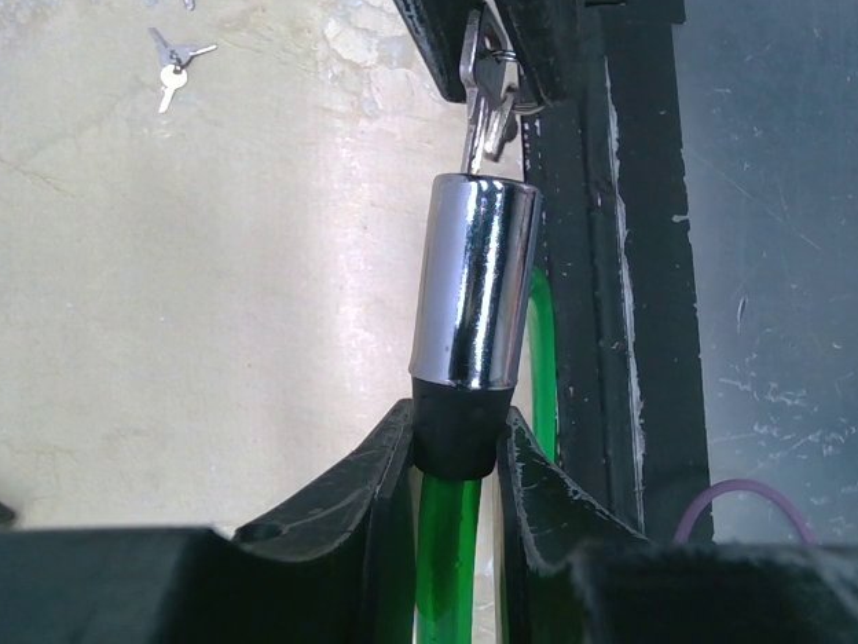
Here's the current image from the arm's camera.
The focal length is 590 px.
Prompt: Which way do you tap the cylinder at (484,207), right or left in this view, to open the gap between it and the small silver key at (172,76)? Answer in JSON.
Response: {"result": "right"}

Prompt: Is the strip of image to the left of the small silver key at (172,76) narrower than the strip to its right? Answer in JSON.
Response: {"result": "yes"}

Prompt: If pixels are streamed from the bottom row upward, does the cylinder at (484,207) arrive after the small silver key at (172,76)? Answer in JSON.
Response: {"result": "no"}

